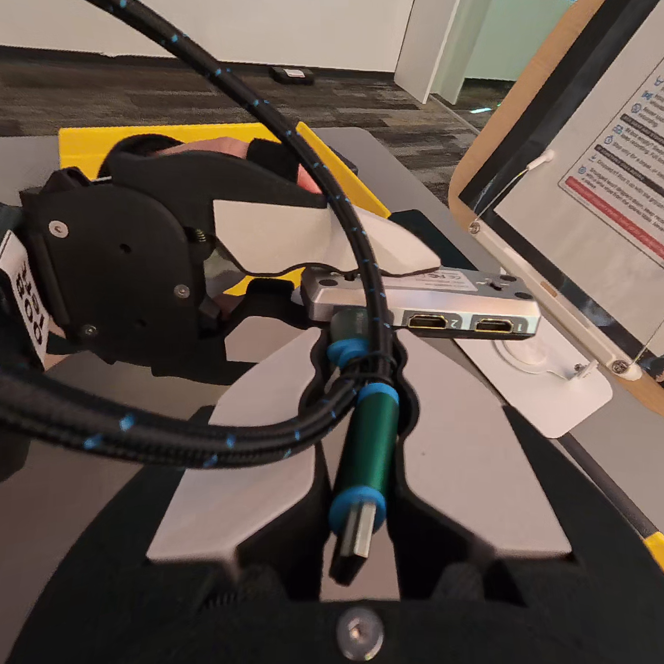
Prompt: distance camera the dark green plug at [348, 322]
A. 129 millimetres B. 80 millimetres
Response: A.

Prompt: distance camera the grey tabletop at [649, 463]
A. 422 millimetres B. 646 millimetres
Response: A.

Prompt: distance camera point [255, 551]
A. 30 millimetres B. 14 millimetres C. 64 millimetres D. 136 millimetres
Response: C.

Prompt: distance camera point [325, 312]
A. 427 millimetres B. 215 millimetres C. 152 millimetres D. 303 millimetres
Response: C.

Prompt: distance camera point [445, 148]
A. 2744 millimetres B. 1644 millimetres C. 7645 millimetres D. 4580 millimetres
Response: A.

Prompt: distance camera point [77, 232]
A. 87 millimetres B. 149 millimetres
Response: B.

